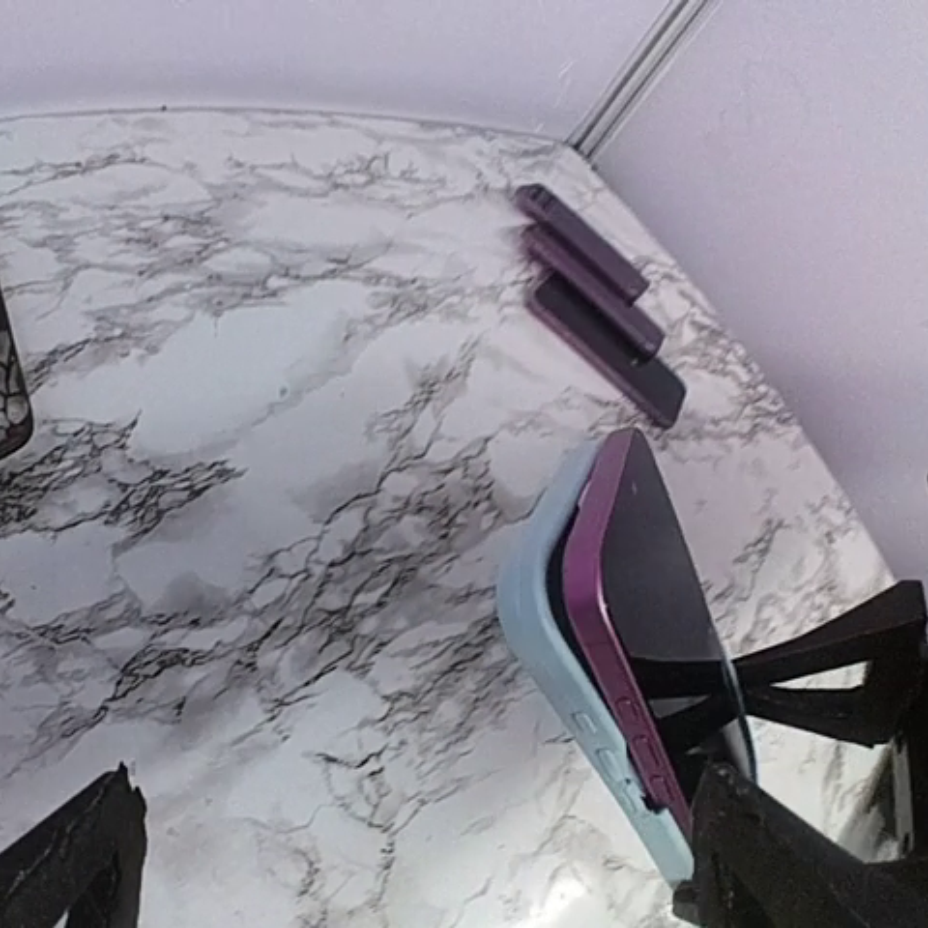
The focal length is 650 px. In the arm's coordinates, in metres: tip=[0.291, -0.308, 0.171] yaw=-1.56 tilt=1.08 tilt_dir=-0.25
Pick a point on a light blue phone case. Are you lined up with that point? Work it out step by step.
Light blue phone case: pixel (528, 623)
Where the gripper would land, going straight down: (232, 836)
Offset right in the picture ≈ 0.021 m
Offset up in the picture ≈ 0.035 m
Picture right, in the arm's axes = (cos(yaw), sin(yaw)) = (cos(-1.56), sin(-1.56)) = (0.011, -1.000)
Picture up, in the arm's axes = (-sin(yaw), cos(yaw)) = (1.000, 0.011)
Move = offset right * picture right + offset up * picture up = 0.021 * (0.011, -1.000) + 0.035 * (1.000, 0.011) = (0.035, -0.021) m
Target = tip + move = (0.291, -0.308) + (0.035, -0.021) = (0.326, -0.329) m
Distance to move = sqrt(0.035^2 + (-0.021)^2) = 0.041 m
Lined up (within 0.02 m)? 0.041 >= 0.02, so no
